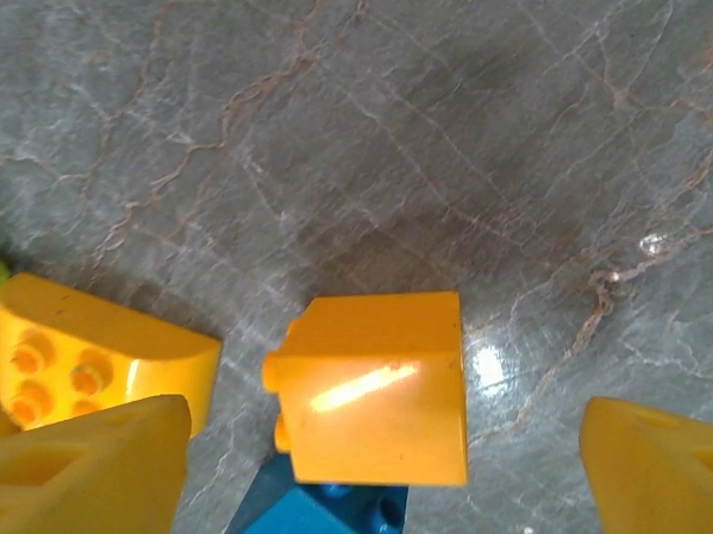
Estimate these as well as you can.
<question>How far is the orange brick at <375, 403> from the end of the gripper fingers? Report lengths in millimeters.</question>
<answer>4 mm</answer>
